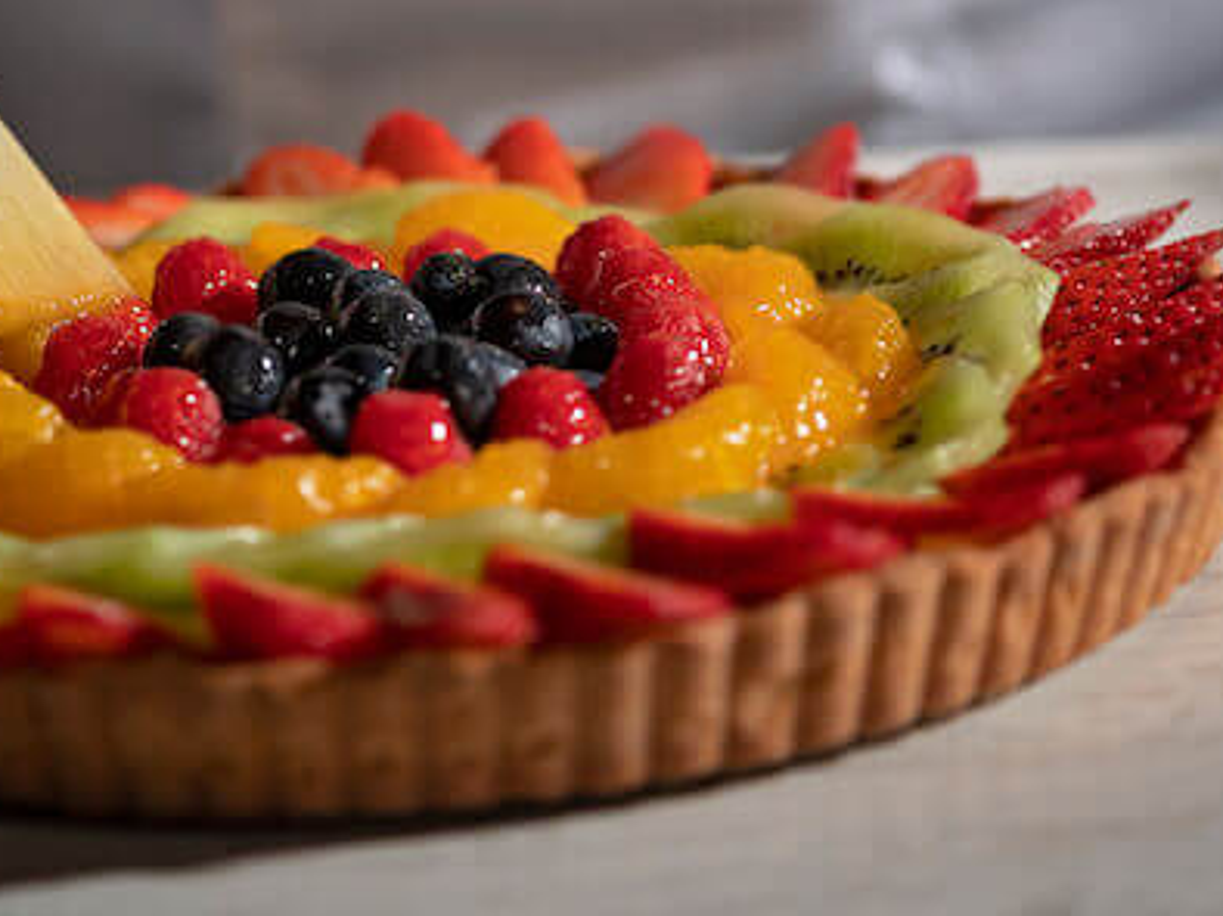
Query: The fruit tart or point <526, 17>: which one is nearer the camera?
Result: The fruit tart.
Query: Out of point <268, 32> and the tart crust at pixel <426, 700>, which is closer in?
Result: The tart crust at pixel <426, 700>.
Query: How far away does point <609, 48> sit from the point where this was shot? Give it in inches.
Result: 36.5 inches.
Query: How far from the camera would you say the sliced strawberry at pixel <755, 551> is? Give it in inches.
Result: 21.6 inches.
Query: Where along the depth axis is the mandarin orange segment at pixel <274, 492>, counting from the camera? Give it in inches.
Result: 22.6 inches.
